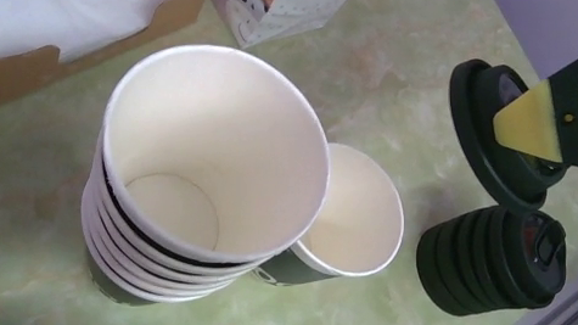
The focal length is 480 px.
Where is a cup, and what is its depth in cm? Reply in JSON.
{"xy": [214, 158], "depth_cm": 25.4}
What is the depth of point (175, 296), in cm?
22.1
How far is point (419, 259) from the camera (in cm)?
45.0
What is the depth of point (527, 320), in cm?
49.8
